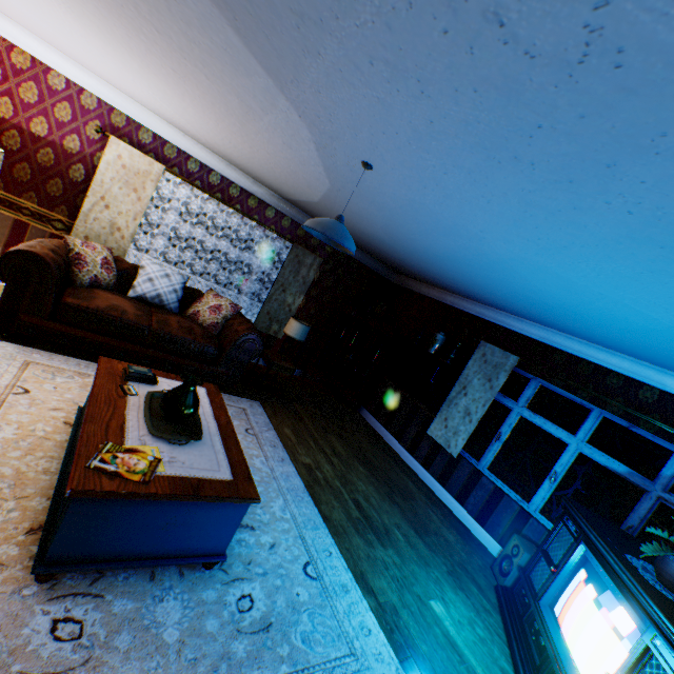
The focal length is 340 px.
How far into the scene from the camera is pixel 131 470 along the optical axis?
6.55ft

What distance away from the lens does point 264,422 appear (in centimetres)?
490

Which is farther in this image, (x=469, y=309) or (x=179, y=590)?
(x=469, y=309)

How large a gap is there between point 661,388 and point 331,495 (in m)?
4.10

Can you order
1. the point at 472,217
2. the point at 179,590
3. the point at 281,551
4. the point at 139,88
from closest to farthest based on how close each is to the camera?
1. the point at 179,590
2. the point at 472,217
3. the point at 281,551
4. the point at 139,88

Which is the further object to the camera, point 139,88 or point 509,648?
point 139,88

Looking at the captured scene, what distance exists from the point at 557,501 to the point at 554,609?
918 cm

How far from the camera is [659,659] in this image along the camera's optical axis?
6.84ft

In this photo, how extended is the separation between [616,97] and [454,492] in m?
5.53

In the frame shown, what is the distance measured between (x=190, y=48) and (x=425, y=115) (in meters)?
1.82

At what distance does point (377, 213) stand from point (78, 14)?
306 centimetres

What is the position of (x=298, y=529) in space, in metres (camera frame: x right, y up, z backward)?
(-0.37, -1.85, -3.24)

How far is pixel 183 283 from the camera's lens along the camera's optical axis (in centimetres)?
543

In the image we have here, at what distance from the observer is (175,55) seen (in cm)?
255

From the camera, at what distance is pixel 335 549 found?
3240 millimetres

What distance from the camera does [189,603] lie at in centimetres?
214

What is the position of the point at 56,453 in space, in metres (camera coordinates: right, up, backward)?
(-2.24, -0.93, -2.69)

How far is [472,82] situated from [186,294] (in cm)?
520

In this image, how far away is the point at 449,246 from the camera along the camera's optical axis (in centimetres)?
368

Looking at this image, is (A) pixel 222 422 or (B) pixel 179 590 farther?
(A) pixel 222 422

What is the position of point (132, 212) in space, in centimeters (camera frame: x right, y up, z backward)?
(-316, 193, -520)

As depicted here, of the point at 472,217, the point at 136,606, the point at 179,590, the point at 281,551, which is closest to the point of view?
the point at 136,606

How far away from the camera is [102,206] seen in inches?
197
